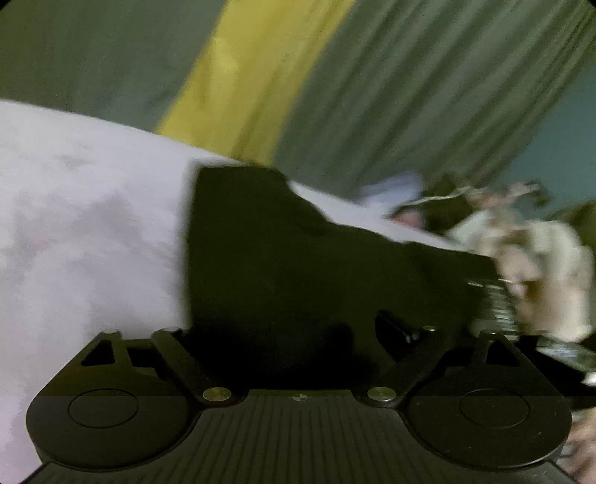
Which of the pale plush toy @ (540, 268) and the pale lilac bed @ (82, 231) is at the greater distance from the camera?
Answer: pale plush toy
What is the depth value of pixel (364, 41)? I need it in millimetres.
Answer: 708
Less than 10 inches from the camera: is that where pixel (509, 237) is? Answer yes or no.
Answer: No
